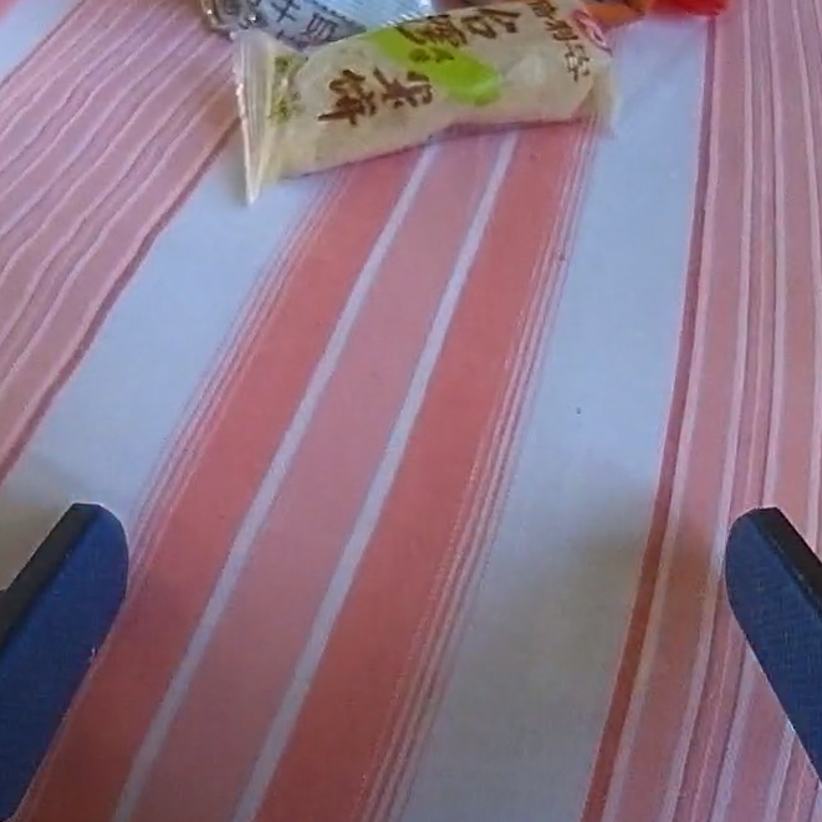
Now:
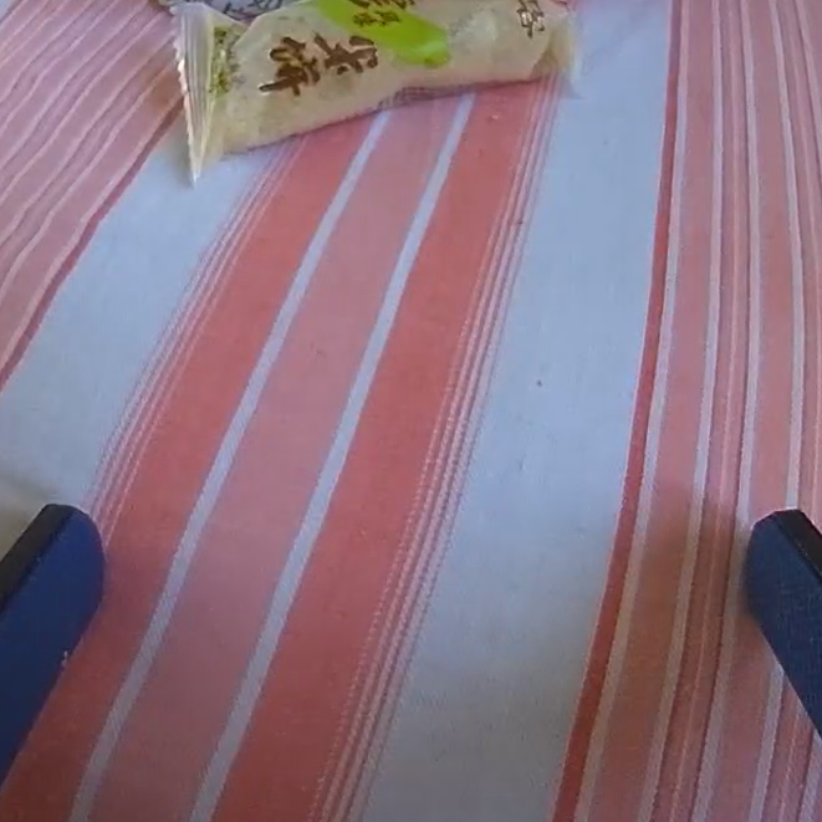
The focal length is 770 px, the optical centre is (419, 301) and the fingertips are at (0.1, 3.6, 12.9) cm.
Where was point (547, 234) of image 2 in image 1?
[587, 269]
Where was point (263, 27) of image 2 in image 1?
[324, 59]
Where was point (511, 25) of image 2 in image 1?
[558, 68]
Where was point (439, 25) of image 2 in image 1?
[490, 65]
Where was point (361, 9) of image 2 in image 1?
[416, 45]
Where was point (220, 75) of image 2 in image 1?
[281, 102]
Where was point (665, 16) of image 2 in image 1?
[700, 63]
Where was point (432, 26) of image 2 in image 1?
[483, 66]
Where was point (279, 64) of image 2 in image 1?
[338, 95]
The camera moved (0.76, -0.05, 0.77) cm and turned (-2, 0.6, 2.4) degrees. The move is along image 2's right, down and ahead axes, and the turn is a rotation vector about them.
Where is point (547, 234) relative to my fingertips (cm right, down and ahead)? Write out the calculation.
In image 1: (587, 269)
Lens distortion: small
Corrected for the turn = (587, 269) rotated by (2, -0.6, -2.4) degrees = (577, 235)
Disparity in x = 577 - 547 = 30 px
Pixels from centre = 577 - 419 = 158 px
Depth = (focal length * move right - pixels from centre * move ahead) / disparity = (770 * 0.76 - 158 * 0.77) / 30 = (585.2 - 121.66) / 30 = 463.54 / 30 = 15.5 cm
Right of the camera = (x - centre x) * depth / focal length = (547 - 419) * 15.5 / 770 = 2.6 cm
Down from the camera = (y - centre y) * depth / focal length = (234 - 301) * 15.5 / 770 = -1.3 cm
Offset = (right, down, depth) - fingertips = (2.6, -1.3, 15.5) - (0.1, 3.6, 12.9) = (2.5, -4.9, 2.6) cm
Is that point where the fingertips would close? no
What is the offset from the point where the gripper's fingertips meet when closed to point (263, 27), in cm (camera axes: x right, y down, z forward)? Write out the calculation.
In image 1: (324, 59)
Lens distortion: too large to triangulate
Depth by eye: about 14.9 cm
Right of the camera: about -3.2 cm
Down from the camera: about -5.6 cm
Offset = (right, down, depth) - fingertips = (-3.2, -5.6, 14.9) - (0.1, 3.6, 12.9) = (-3.3, -9.2, 2.0) cm
Is that point where the fingertips would close? no
